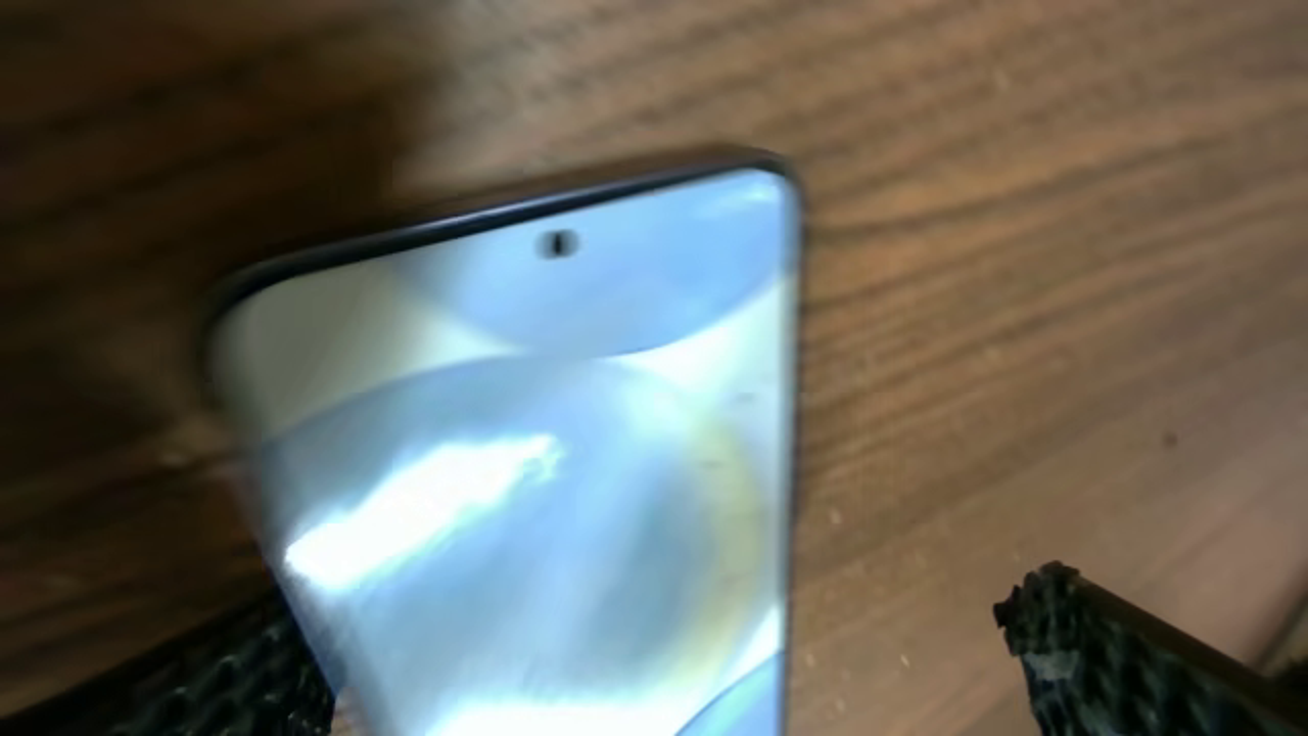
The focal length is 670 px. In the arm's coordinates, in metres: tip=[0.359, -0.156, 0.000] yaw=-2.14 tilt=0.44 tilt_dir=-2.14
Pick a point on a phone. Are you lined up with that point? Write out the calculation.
Phone: at (501, 371)
Going straight down, the gripper lands at: (626, 567)
Offset right in the image: about -0.015 m
Offset up in the image: about 0.037 m
Image right, in the arm's axes = (cos(yaw), sin(yaw)) = (cos(-2.14), sin(-2.14)) = (-0.539, -0.842)
Image up, in the arm's axes = (-sin(yaw), cos(yaw)) = (0.842, -0.539)
Move = offset right * image right + offset up * image up = -0.015 * (-0.539, -0.842) + 0.037 * (0.842, -0.539) = (0.039, -0.007) m
Target = tip + move = (0.359, -0.156) + (0.039, -0.007) = (0.398, -0.163) m
Length of the move = sqrt(0.039^2 + (-0.007)^2) = 0.040 m
Lined up (within 0.02 m)? 0.040 >= 0.02, so no
